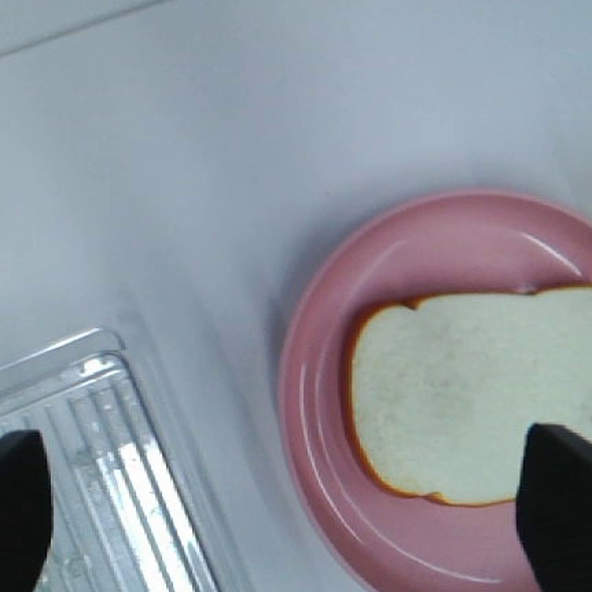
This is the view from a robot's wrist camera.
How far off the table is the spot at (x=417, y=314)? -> 1.0 inches
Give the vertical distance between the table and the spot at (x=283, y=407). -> 0.6 inches
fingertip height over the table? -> 8.6 inches
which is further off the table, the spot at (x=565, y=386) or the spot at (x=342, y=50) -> the spot at (x=565, y=386)
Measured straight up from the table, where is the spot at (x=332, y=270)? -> 0.9 inches
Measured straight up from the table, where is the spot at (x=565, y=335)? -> 1.3 inches
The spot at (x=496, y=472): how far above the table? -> 1.3 inches
